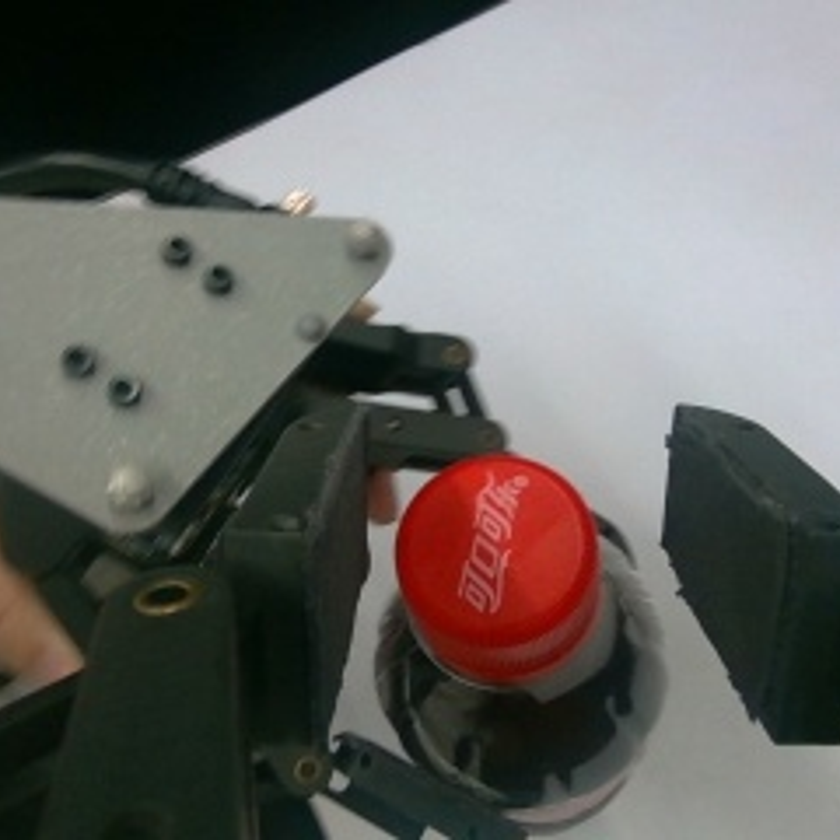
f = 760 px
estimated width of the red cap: 3.0 cm
